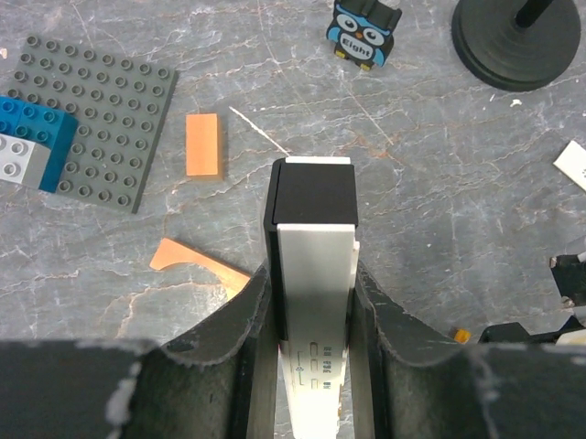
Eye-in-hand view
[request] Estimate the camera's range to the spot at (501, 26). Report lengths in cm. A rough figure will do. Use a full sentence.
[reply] The spot at (501, 26) has a depth from the camera of 33 centimeters.
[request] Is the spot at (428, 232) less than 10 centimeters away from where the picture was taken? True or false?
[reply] false
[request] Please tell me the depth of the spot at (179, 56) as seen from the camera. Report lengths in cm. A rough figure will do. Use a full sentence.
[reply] The spot at (179, 56) lies at roughly 35 centimeters from the camera.
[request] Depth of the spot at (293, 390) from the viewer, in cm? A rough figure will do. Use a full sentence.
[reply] The spot at (293, 390) appears at a camera distance of 16 centimeters.
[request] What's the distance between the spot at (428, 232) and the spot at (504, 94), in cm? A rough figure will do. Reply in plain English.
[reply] Straight-line distance, the spot at (428, 232) to the spot at (504, 94): 15 centimeters.
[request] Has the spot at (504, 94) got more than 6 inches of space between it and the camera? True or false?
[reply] true
